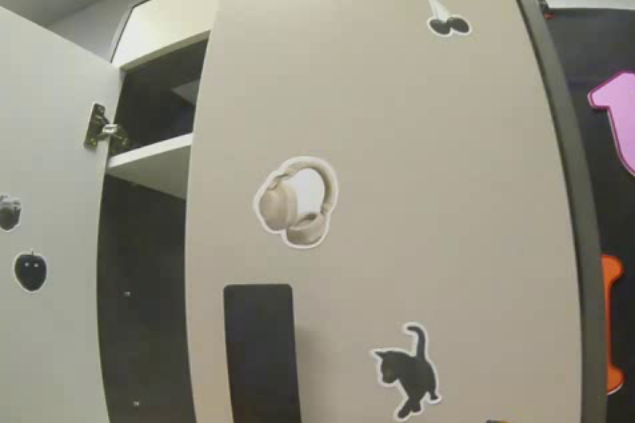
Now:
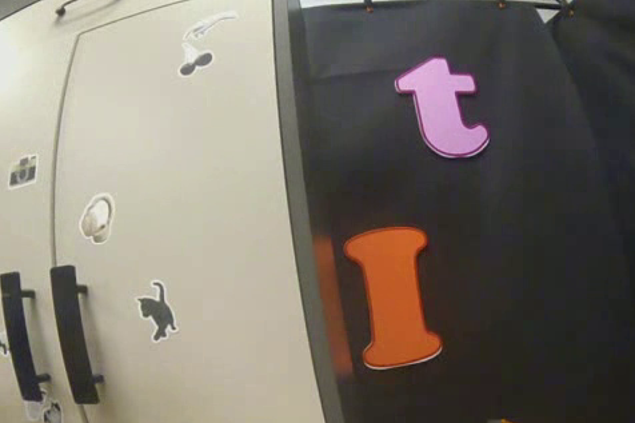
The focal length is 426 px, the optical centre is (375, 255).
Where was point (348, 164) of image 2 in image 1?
hidden
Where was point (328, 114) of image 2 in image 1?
hidden
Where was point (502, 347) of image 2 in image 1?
out of view
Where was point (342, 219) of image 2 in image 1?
hidden
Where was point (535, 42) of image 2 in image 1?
out of view
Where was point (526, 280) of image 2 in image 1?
out of view
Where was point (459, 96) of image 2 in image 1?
out of view
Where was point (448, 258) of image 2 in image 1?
out of view
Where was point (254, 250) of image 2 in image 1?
[535, 285]
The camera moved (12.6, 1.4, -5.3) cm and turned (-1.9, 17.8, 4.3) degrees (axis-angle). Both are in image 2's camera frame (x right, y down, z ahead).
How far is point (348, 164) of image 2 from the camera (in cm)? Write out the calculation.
Same point in image 1: hidden, so can't triangulate
Depth by eye ≈ 89.4 cm
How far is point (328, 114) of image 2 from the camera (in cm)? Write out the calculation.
Same point in image 1: hidden, so can't triangulate
Depth by eye ≈ 89.8 cm
